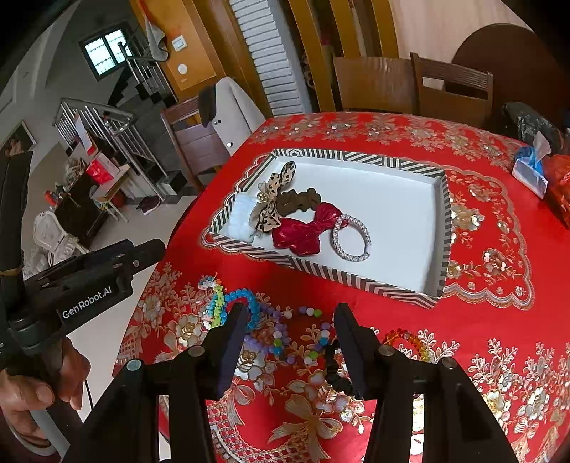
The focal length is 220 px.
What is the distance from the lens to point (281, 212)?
332mm

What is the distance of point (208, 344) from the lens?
82mm

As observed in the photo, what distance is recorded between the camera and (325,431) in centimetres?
17.0

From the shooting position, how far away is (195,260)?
34.9cm

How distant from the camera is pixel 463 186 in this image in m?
0.289

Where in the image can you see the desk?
(499, 285)

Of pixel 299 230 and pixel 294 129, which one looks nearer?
pixel 299 230

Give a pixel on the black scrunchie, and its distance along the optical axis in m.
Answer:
[335,370], 0.206 m

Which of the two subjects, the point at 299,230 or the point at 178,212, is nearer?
the point at 299,230

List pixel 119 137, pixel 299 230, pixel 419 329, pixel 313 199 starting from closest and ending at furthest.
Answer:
pixel 419 329, pixel 299 230, pixel 313 199, pixel 119 137

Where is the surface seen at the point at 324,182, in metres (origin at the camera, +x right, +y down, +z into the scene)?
(0.064, -0.122, 0.366)

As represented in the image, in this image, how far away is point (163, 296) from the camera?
32.6cm

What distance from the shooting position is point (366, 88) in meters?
0.723

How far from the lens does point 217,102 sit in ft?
2.396

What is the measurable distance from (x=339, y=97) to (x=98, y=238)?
322.0 centimetres

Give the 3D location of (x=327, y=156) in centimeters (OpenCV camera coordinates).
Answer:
(7.4, -17.7, 37.3)

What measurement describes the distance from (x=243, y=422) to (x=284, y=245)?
0.755 feet

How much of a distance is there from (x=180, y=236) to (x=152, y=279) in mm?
103

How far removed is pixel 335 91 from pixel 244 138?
0.516 m
